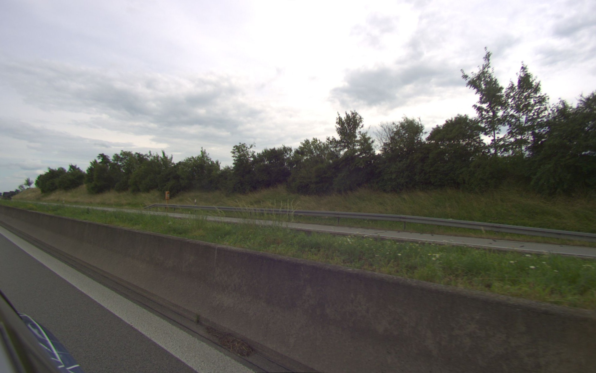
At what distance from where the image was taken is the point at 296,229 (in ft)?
51.7

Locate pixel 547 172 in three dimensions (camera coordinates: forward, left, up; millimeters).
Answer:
(16076, -13183, 653)

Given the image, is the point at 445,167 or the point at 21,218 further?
the point at 445,167

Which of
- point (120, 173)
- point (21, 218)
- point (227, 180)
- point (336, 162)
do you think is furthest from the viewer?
point (120, 173)

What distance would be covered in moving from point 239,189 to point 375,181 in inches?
596

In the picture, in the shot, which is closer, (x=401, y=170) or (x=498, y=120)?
(x=498, y=120)

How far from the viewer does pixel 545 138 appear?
17186 mm

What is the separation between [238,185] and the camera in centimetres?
3332

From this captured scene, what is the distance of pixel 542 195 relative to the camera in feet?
54.1

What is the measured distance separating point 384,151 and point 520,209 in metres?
10.5

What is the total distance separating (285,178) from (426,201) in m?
15.2

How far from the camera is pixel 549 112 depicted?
17.4 m

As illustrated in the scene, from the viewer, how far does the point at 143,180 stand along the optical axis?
170ft

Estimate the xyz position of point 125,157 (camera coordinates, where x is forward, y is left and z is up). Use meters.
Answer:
(62.21, 33.70, 5.53)

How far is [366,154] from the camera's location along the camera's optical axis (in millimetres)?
25262

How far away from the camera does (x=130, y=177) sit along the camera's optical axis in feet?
174

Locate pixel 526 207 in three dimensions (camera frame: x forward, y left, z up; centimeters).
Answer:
(1622, -1221, -111)

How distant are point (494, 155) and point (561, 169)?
4.16 meters

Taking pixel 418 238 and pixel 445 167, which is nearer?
pixel 418 238

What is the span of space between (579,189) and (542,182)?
197cm

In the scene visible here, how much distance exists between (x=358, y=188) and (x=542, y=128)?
12.2 m

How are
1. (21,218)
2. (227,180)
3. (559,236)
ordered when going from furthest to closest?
(227,180)
(21,218)
(559,236)

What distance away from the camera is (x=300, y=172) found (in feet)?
97.7
